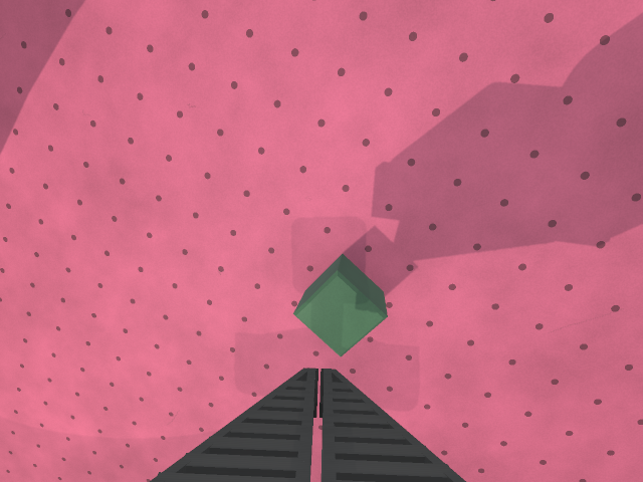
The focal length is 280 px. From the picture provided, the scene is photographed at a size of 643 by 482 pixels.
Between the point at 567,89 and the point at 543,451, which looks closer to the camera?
the point at 567,89

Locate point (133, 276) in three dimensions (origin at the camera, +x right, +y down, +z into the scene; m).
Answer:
(-0.124, 0.023, 0.181)

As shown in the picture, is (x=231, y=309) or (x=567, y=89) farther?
(x=231, y=309)

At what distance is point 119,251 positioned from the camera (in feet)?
0.586

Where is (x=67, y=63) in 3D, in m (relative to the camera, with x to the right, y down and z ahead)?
(-0.143, -0.100, 0.156)

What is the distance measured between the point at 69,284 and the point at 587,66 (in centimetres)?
31.7

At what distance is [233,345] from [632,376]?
0.226m

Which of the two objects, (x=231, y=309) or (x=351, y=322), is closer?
(x=351, y=322)

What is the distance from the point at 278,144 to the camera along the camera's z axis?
14.8cm

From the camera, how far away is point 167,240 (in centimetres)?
17.1

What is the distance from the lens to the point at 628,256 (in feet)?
0.441

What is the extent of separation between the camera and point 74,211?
177 millimetres

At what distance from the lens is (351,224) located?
0.497 ft

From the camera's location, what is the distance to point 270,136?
148mm

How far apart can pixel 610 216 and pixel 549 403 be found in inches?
4.24

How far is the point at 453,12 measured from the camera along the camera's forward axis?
0.123 m

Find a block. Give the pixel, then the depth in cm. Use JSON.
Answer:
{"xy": [342, 305], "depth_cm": 12.8}

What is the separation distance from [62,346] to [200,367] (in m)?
0.111
